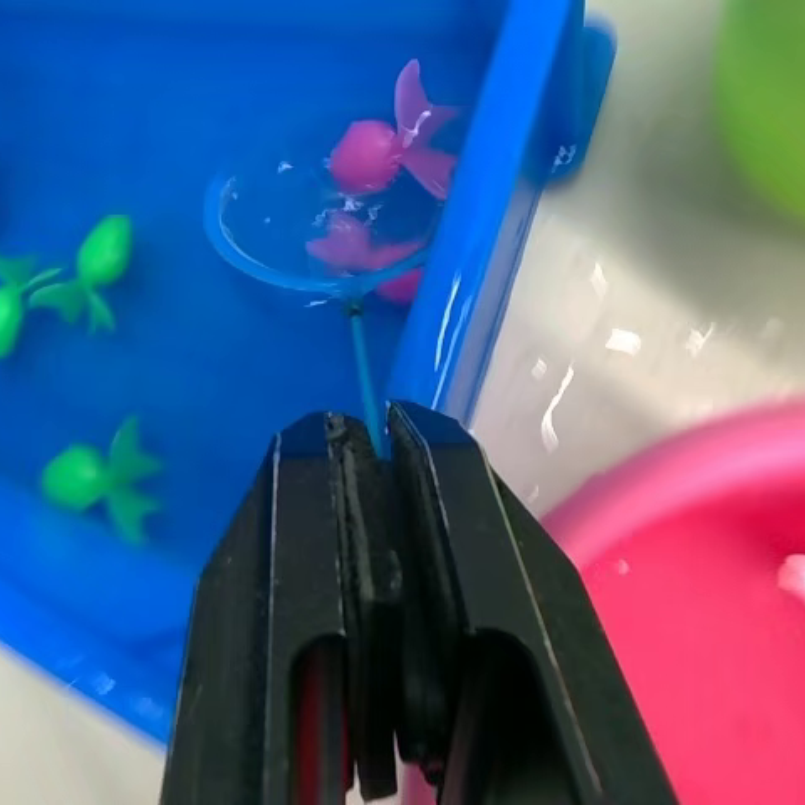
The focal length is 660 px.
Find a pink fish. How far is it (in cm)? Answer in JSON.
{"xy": [368, 158], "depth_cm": 17.9}
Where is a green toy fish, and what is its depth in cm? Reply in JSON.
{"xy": [86, 477], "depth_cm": 19.3}
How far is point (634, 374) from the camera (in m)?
0.179
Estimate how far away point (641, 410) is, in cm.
17.7
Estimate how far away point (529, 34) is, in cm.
12.2
